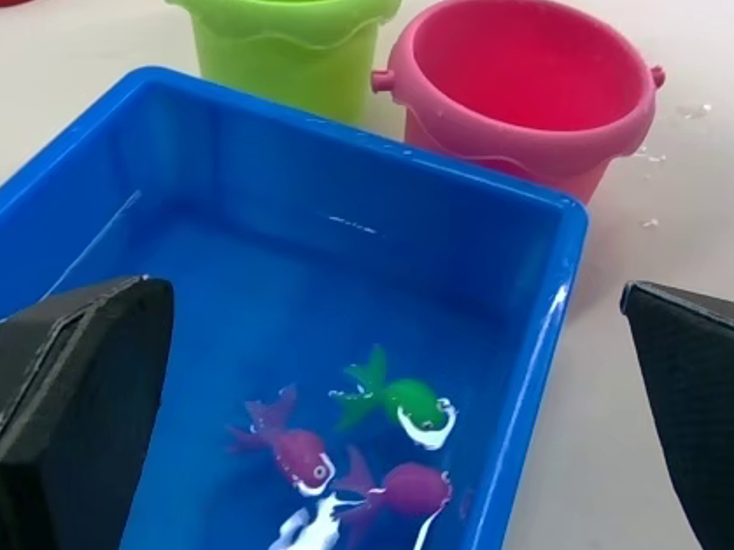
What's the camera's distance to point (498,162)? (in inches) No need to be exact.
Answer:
Estimated at 11 inches.
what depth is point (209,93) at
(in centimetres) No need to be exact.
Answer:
Approximately 27 centimetres.
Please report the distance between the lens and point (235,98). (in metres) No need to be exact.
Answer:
Somewhere near 0.27 metres.
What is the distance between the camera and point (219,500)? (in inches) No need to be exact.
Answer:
About 9 inches.
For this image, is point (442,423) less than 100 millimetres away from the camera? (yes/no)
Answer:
no
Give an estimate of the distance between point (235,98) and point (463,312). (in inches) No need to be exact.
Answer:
Close to 5 inches.
